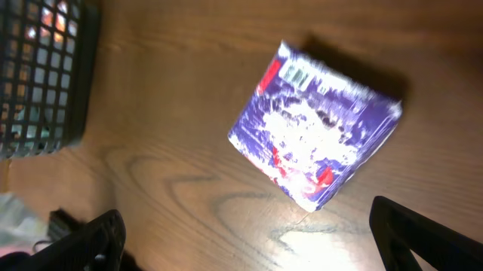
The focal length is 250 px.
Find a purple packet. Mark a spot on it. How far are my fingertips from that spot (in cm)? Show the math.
Where the fingertips would meet: pixel (238, 223), depth ≈ 9.5 cm
Purple packet: pixel (315, 123), depth ≈ 21.9 cm
Forward = object depth − fingertip depth = 21.9 − 9.5 = 12.4 cm
Right of the fingertips ≈ 6.9 cm
Down from the fingertips ≈ -4.4 cm
Distance = √(forward² + right² + down²) = √(12.4² + 6.9² + (-4.4)²) = 14.9 cm
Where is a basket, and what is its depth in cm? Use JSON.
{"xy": [49, 27], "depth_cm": 45.8}
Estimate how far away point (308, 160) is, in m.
0.221
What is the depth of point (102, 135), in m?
0.506
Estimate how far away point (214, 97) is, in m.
0.358
